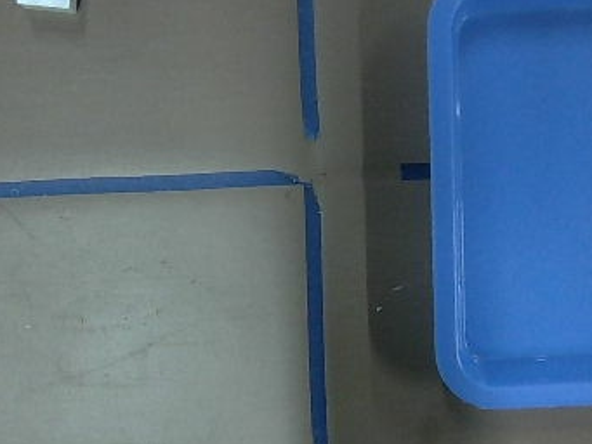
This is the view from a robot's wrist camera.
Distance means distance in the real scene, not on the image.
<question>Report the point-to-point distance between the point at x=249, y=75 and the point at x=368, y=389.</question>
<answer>About 21.6 cm, straight-line.</answer>
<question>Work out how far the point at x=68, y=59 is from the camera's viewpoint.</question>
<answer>I'd say 49.7 cm.</answer>
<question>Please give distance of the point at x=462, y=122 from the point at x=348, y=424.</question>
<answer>Estimated: 20.7 cm.</answer>
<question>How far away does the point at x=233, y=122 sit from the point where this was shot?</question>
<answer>50.5 cm.</answer>
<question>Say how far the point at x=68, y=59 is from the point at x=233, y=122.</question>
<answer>Somewhere around 11.0 cm.</answer>
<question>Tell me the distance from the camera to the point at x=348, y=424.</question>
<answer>52.7 cm, roughly.</answer>
